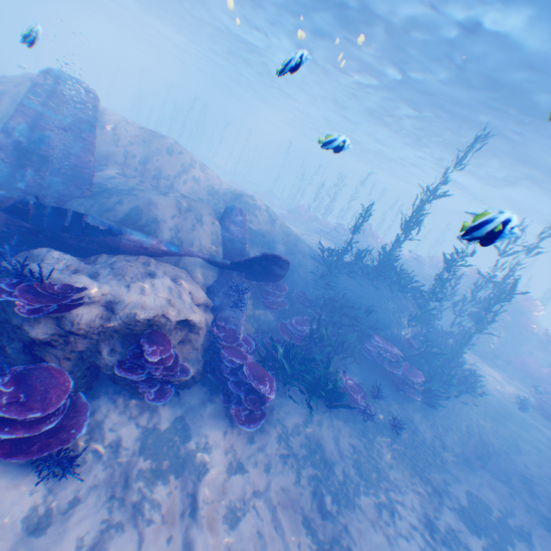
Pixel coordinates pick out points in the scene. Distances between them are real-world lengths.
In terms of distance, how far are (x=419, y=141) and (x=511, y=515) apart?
29.7 meters

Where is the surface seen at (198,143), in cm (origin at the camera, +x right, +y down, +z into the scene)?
(-1384, -2374, 4950)

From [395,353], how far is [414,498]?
431 centimetres

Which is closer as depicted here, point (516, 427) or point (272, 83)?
point (516, 427)

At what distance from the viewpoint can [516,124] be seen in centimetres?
1652

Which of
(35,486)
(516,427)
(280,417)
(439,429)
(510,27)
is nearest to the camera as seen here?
(35,486)

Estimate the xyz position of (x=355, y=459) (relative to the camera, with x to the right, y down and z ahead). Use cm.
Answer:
(209, 477, 715)

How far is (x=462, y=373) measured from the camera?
1114 centimetres

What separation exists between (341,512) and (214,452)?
3138mm

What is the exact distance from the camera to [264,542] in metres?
5.24

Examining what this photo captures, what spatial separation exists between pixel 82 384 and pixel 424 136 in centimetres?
3075

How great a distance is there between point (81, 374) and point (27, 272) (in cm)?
229

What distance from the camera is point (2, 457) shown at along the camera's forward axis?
412cm

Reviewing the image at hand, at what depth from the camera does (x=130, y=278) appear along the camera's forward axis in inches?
249

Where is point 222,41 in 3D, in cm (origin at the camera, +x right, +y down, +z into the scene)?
(-535, -2361, 2783)

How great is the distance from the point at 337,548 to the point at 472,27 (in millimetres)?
18238

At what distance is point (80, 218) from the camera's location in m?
7.45

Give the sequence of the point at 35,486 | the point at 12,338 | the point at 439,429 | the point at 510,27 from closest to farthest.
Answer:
1. the point at 35,486
2. the point at 12,338
3. the point at 439,429
4. the point at 510,27

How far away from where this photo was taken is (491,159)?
23297mm

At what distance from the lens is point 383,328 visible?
36.4ft

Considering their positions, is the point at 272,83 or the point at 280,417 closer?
the point at 280,417

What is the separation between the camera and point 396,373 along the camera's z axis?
9.94 meters
